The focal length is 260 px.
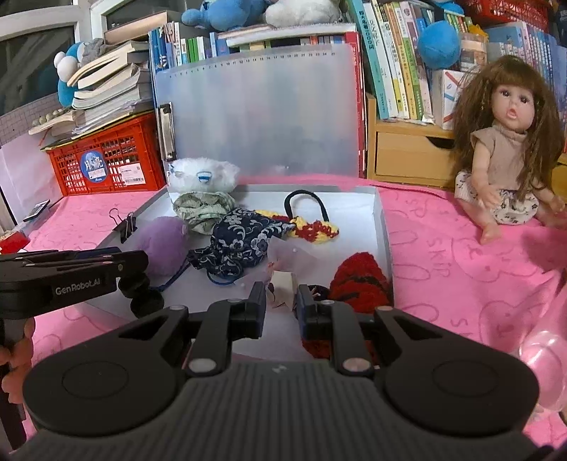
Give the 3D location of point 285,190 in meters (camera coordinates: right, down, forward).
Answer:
(0.006, -0.045, 0.335)

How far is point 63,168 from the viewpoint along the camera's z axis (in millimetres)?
500

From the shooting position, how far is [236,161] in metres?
0.414

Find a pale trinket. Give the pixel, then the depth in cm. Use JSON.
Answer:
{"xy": [284, 284], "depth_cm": 15.4}

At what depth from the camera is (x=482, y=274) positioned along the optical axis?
0.206 metres

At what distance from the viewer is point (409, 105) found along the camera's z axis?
0.379m

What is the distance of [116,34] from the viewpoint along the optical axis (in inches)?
13.52

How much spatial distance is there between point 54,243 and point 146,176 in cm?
22.4

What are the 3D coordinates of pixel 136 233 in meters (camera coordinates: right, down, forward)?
(-0.185, 0.010, 0.303)

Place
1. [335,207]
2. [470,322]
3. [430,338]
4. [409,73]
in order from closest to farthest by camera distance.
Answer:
[430,338] < [470,322] < [335,207] < [409,73]

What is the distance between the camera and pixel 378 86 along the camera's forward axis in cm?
35.9

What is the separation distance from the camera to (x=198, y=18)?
0.347 m

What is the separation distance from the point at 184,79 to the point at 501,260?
0.504 metres

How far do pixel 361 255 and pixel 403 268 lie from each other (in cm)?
7.7

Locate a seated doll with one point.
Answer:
[507,160]

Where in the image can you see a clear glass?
(544, 365)

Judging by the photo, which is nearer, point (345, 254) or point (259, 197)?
point (345, 254)

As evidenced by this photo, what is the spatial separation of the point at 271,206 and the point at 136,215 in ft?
0.595

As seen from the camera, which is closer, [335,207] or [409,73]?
[335,207]

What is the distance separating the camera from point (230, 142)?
0.402 m

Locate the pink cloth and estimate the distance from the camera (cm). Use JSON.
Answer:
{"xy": [443, 266], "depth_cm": 22.5}
